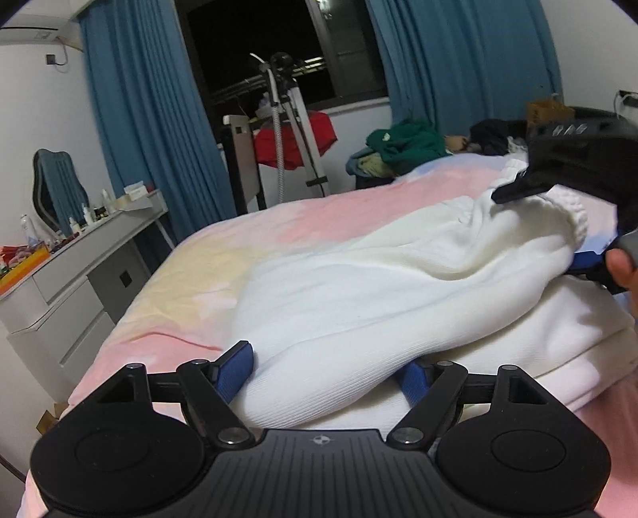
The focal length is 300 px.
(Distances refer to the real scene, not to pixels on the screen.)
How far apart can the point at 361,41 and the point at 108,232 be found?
1.92m

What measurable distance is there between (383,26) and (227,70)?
1.12 meters

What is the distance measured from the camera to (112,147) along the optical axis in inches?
62.46

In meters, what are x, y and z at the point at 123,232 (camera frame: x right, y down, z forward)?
(-1.100, -0.216, 1.321)

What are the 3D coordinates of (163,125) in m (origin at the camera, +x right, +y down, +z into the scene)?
(-1.091, -0.985, 1.582)

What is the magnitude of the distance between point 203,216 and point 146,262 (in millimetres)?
620

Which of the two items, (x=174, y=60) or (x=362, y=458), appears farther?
(x=174, y=60)

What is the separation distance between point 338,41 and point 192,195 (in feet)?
4.75

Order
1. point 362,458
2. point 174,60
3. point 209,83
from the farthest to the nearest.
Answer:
1. point 209,83
2. point 174,60
3. point 362,458

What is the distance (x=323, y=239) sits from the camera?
0.50 meters

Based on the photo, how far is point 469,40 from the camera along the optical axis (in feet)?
4.11

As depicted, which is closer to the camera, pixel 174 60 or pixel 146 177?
pixel 174 60

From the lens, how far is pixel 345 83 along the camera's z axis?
1.68 metres

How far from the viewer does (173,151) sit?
1.68 m

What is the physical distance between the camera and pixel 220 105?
6.122 feet

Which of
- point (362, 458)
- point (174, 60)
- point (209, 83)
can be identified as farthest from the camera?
point (209, 83)

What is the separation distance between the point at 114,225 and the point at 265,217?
1195 mm

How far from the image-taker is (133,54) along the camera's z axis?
1.25 m

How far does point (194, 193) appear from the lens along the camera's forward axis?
5.962 feet

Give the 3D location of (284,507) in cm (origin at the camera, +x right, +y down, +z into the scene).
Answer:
(-0.8, 4.3, 4.1)

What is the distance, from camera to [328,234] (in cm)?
50.6

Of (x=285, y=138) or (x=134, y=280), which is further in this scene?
(x=134, y=280)

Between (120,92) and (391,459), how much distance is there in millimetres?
2355
